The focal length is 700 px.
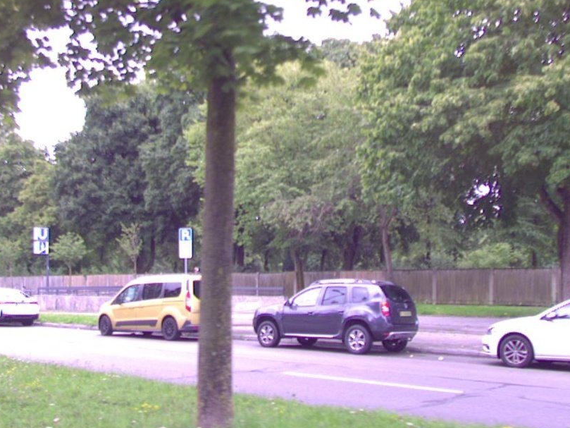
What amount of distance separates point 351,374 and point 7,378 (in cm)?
550

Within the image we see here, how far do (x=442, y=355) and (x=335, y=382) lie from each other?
6.45m

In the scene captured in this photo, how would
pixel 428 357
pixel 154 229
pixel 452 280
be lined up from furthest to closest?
pixel 154 229, pixel 452 280, pixel 428 357

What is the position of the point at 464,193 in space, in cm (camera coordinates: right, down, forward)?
(671, -71, 2666)

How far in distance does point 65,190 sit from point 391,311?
48.4 metres

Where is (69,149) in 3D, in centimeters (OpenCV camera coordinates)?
(-1796, -518, 5852)

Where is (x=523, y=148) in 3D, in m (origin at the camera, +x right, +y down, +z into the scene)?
(6.06, -1.60, 18.29)

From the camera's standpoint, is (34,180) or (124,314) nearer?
(124,314)

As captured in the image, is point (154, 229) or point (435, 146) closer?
point (435, 146)

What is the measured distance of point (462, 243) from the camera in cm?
6401

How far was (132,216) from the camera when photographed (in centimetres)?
5765

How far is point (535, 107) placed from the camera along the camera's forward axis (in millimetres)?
17315

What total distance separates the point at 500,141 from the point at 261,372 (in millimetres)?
10873

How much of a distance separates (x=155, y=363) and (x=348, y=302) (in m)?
4.87

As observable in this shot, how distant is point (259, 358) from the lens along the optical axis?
1448 centimetres

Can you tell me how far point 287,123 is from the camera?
3416cm

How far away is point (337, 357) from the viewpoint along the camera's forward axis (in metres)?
15.1

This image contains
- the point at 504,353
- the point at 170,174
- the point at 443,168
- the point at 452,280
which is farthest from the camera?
the point at 170,174

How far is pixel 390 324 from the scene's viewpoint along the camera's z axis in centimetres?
1554

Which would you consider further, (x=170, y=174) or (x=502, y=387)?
(x=170, y=174)

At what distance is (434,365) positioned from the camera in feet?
43.9

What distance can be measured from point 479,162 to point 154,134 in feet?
138

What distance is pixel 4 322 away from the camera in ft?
85.9
